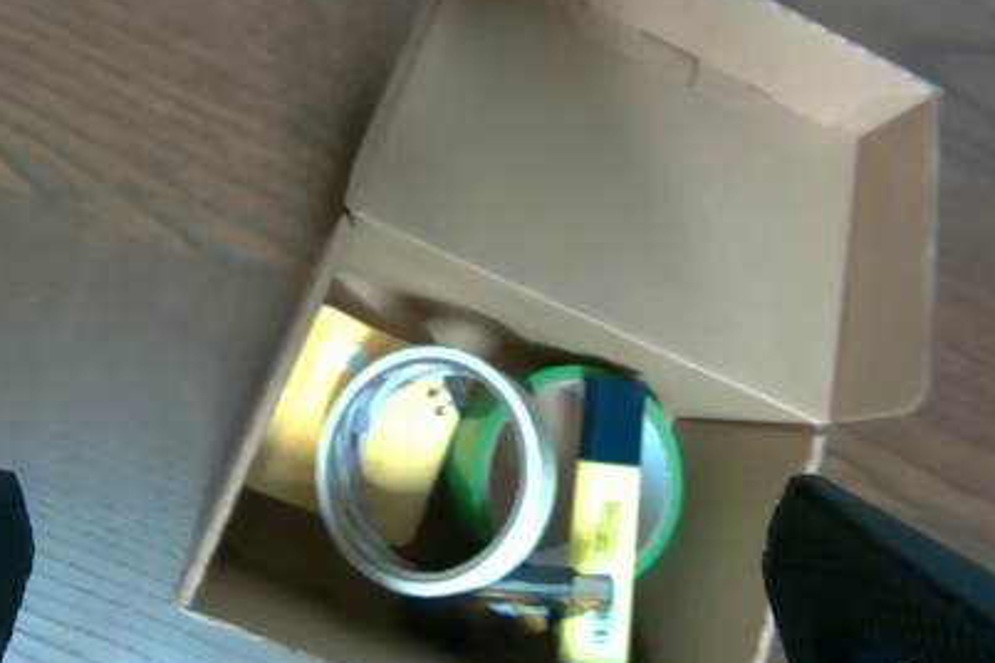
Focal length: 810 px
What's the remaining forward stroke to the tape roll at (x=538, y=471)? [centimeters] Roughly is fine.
13 cm
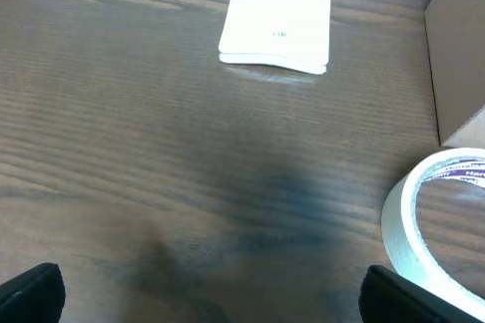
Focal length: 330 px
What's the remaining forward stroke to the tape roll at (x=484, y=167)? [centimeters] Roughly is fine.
9 cm
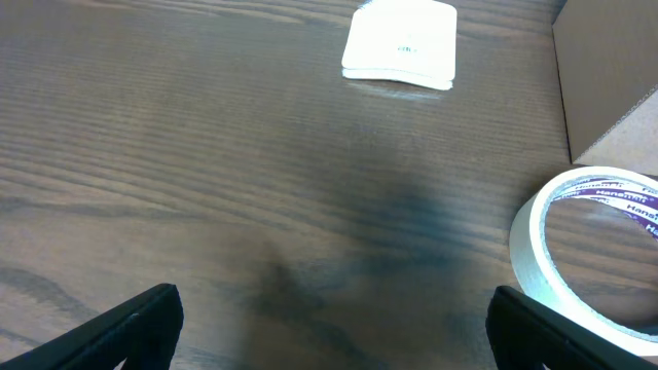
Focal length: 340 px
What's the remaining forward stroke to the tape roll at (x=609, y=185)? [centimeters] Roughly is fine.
9 cm
